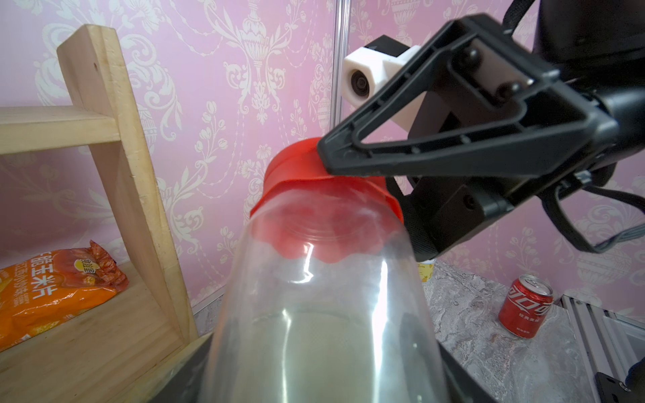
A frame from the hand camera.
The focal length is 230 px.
I need the actual distance from the red can at (x=529, y=298) to the snack bag at (x=72, y=273), not the on-screen one. Approx. 75 centimeters
From this vantage point, how far off is the snack bag at (x=72, y=273)? Approx. 27 centimeters
What's the depth of the red can at (x=529, y=298) in this frame? Approx. 45 centimeters
